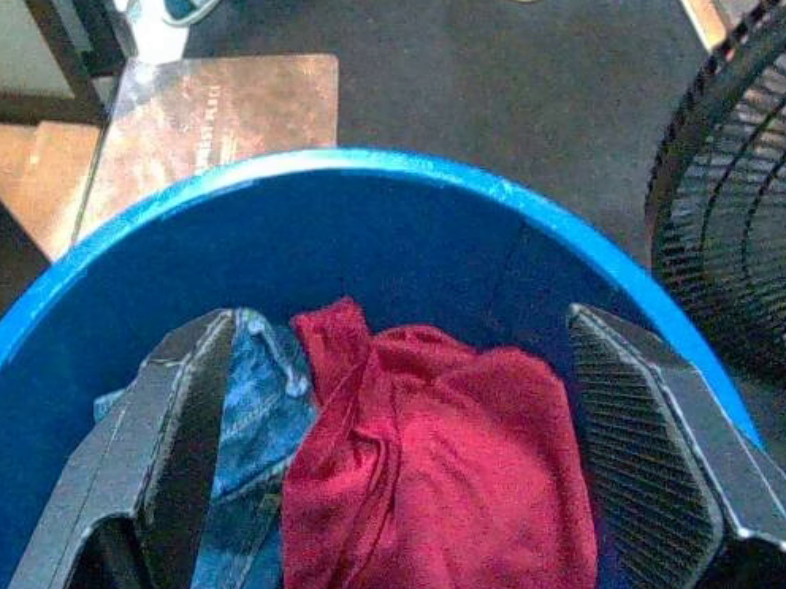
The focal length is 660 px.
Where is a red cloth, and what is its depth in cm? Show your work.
Location: (436, 512)
Edges: (292, 465), (579, 465)
Apparent size = 579 − 292 = 287 px
Actual size ≈ 14.3 cm
Distance from the camera = focal length × actual size / apparent size = 660 × 14.3 / 287 = 32.9 cm
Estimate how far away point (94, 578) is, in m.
0.067
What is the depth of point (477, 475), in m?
0.338
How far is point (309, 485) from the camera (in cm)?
33.5
